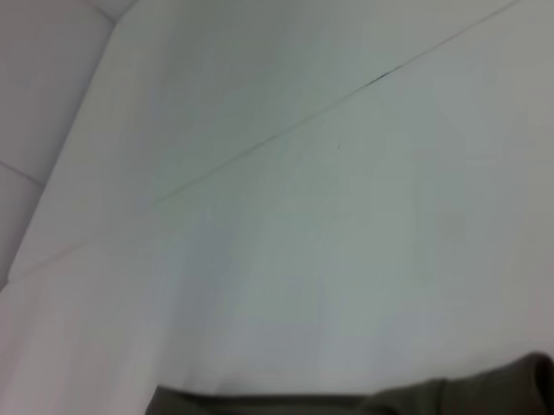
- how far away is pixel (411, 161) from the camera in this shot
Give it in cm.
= 36.1
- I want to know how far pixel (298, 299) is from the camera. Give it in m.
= 0.375
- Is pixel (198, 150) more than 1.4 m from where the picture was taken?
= No.
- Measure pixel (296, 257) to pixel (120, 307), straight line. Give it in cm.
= 23.5
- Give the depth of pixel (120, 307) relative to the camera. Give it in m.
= 0.561
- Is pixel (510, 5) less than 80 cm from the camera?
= Yes.
